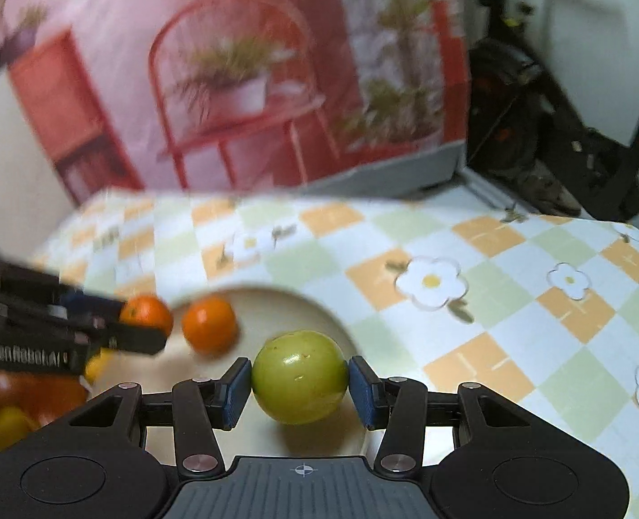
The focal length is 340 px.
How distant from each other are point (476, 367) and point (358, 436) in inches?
3.63

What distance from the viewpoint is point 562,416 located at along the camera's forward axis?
5.84 inches

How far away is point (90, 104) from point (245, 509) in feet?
2.914

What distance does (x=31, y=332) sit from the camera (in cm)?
9.7

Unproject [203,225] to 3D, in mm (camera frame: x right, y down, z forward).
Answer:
(-138, -41, 385)

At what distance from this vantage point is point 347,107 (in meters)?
0.878

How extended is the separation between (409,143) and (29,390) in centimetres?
108.4

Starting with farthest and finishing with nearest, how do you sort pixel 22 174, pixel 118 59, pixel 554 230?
pixel 22 174
pixel 118 59
pixel 554 230

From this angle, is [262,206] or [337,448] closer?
[337,448]

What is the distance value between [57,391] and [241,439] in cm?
13.9

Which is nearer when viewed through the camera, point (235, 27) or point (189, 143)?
point (235, 27)

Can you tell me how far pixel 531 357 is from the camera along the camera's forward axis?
0.607 feet

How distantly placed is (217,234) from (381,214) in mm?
177

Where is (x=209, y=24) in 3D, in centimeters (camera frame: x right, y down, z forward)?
(-24.5, -56.2, 62.0)

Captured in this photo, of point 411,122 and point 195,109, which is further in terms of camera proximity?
point 411,122

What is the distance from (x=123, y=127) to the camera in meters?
0.684

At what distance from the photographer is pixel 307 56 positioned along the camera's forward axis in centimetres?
75.5

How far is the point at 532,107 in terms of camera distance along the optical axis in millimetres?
806

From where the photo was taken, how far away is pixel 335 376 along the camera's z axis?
5.02 inches

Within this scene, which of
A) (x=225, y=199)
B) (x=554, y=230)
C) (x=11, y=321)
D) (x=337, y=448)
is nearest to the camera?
(x=11, y=321)

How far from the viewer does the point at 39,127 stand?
573mm

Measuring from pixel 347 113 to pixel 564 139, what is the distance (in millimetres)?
660

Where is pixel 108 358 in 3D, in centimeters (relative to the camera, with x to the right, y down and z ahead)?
(-16.0, 7.3, 21.1)
